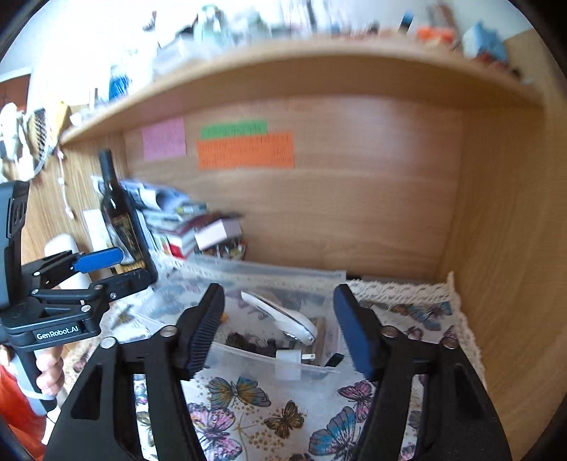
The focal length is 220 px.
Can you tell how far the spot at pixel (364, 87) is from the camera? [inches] 8.9
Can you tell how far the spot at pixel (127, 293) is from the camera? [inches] 5.2
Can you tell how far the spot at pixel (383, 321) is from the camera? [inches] 11.4
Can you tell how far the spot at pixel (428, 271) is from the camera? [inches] 14.9
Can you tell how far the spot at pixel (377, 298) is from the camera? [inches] 13.4
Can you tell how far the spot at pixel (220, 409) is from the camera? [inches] 7.3
